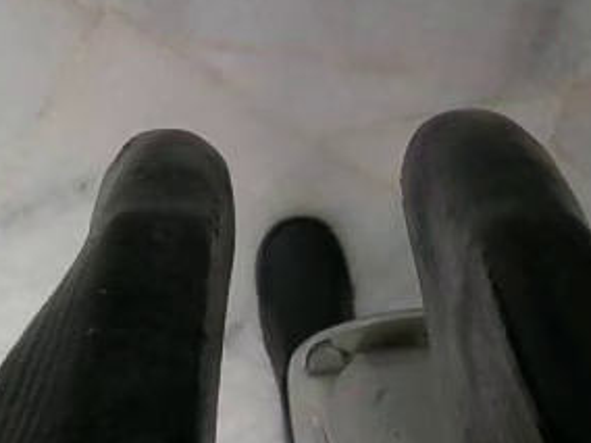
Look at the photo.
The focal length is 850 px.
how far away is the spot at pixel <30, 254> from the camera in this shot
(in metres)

It's roughly 0.651 metres from the lens.

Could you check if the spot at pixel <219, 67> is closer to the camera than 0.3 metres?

no

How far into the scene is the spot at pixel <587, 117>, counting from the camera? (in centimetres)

Estimated at 64.7 centimetres.

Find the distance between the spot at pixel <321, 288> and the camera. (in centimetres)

About 62.9 centimetres from the camera.

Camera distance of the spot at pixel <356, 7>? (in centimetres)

Around 63.4 centimetres.

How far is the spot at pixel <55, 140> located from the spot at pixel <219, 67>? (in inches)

Looks like 5.5 inches.

